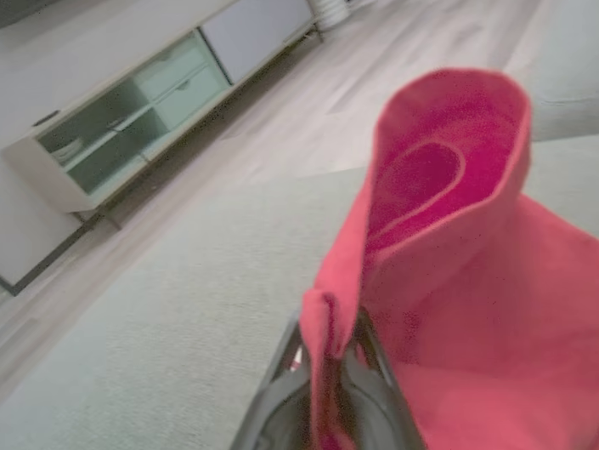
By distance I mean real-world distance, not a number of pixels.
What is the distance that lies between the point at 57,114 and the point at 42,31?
0.449m

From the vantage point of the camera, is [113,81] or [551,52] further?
[113,81]

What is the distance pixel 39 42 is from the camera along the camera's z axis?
204.4cm

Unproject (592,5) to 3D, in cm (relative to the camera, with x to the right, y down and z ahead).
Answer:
(37.7, -28.3, 54.4)

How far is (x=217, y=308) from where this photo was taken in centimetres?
35.7

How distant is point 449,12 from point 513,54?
87.9 centimetres

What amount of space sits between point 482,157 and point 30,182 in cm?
226.1

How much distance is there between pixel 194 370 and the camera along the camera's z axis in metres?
0.307

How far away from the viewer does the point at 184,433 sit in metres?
0.263

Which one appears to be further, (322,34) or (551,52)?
(322,34)

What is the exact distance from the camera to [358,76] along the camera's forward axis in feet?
6.683

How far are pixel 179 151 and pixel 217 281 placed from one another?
2301 mm

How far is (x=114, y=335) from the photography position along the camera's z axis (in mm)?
420

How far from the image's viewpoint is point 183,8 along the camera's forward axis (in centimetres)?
256.6

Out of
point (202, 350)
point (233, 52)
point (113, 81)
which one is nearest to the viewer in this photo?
point (202, 350)

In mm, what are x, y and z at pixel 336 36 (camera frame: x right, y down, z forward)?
(256, -1251, 2965)

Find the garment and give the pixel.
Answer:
(545,352)

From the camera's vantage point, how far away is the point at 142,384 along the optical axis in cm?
32.8
